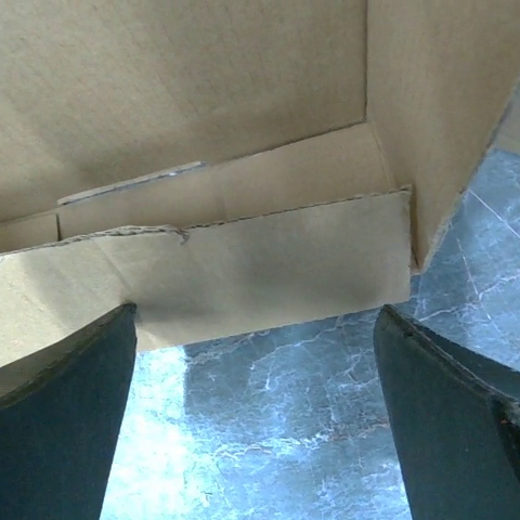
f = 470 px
1. Is the separation between the box near (1,116) and the tool tip below 160 mm?
Yes.
